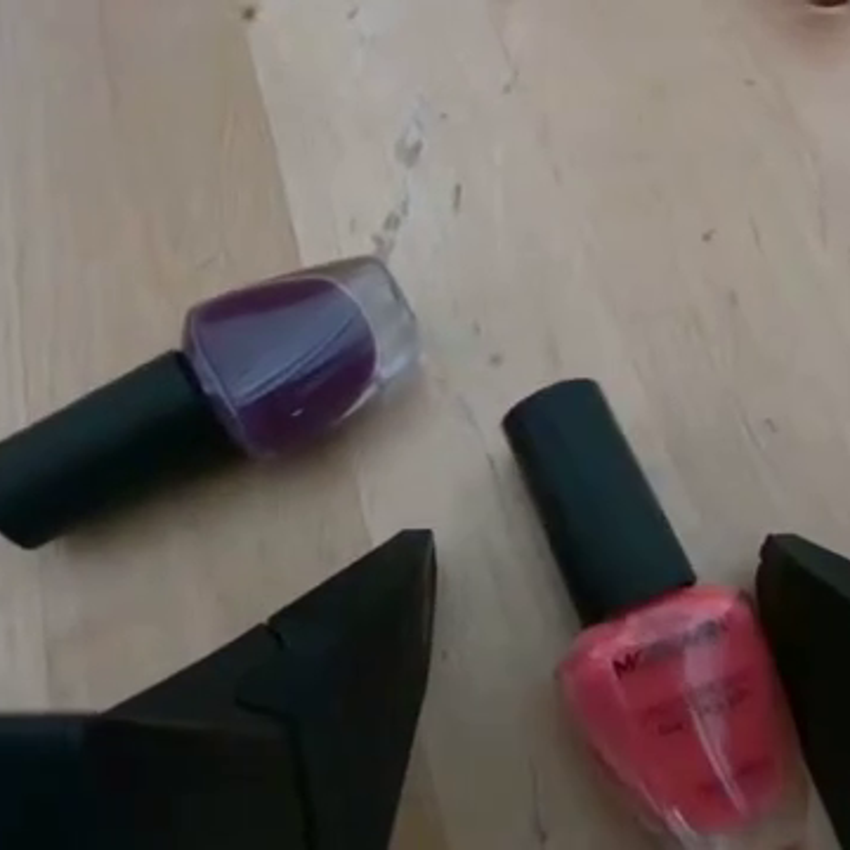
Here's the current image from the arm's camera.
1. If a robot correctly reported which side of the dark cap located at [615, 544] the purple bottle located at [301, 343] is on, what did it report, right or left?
left
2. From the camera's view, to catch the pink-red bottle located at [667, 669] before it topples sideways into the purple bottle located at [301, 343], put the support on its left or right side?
left
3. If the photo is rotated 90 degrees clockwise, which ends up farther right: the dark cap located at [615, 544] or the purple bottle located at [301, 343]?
the purple bottle
